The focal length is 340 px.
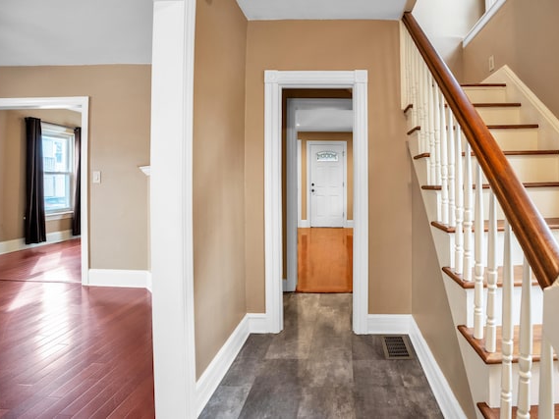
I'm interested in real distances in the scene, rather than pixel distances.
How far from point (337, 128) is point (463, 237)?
24.0 feet

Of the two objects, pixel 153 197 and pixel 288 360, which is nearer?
pixel 153 197

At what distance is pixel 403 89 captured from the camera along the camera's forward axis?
2.64 metres

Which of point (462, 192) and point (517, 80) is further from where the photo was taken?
point (517, 80)

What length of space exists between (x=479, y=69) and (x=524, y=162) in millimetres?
1315

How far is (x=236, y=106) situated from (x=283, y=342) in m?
1.79

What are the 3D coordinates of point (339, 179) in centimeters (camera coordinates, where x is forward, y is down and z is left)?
(956, -86, -169)

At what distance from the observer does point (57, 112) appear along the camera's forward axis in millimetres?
6415

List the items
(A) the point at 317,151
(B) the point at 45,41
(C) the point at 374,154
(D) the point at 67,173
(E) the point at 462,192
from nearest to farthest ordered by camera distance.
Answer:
(E) the point at 462,192
(C) the point at 374,154
(B) the point at 45,41
(D) the point at 67,173
(A) the point at 317,151

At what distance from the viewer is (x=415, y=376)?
6.84 feet

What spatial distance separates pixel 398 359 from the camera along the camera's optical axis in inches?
90.5

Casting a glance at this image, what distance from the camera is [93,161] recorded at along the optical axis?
12.9 ft

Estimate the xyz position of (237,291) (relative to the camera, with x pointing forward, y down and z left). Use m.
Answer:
(2.53, 0.61, 0.31)

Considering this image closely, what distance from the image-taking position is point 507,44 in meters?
2.57

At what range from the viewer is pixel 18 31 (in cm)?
315

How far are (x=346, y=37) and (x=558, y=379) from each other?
2.53m

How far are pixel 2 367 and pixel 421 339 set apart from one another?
2.75m

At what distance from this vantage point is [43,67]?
3.95 meters

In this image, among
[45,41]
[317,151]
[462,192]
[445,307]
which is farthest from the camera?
[317,151]

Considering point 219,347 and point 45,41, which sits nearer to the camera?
point 219,347

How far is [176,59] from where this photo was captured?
1.57 m

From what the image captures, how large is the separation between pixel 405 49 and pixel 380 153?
2.67ft

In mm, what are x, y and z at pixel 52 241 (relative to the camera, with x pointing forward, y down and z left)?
(6417, 603, 4218)
